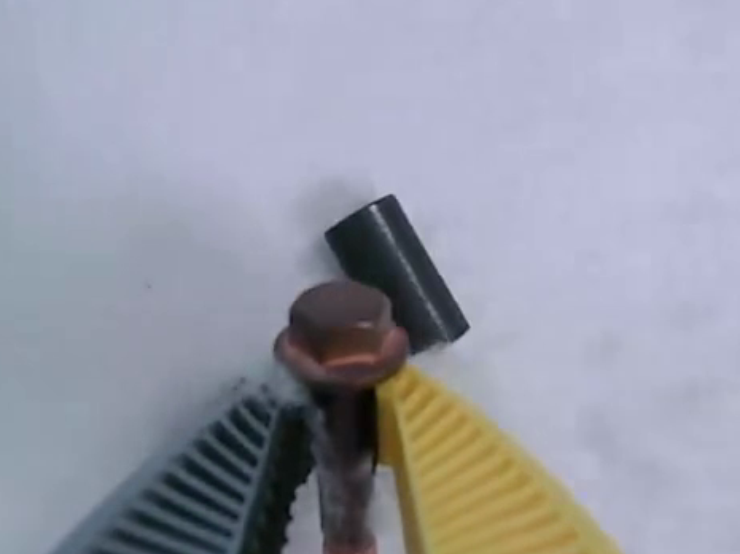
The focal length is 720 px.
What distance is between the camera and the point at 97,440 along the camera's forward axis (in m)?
0.162

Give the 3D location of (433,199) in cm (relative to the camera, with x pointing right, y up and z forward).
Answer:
(1.5, 1.9, 17.2)

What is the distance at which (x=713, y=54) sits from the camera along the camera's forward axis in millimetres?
182

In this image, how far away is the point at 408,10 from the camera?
17.7 cm

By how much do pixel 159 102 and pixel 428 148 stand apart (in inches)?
2.57

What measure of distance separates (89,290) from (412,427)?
0.305ft

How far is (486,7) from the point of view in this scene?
17.9cm

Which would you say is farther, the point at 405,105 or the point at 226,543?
the point at 405,105

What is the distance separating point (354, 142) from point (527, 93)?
4.5cm

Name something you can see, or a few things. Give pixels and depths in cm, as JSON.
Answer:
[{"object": "copper bolt", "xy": [341, 330], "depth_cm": 11.2}, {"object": "black sleeve", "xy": [398, 271], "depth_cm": 15.2}]

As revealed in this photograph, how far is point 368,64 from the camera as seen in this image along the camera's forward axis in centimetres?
17.5

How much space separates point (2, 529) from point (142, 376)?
0.044m

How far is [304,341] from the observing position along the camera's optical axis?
114mm

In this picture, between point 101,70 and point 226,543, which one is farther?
point 101,70

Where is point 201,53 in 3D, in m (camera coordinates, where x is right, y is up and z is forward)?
(-0.041, 0.054, 0.172)

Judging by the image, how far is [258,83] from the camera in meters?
0.173

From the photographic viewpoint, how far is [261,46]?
6.85 inches
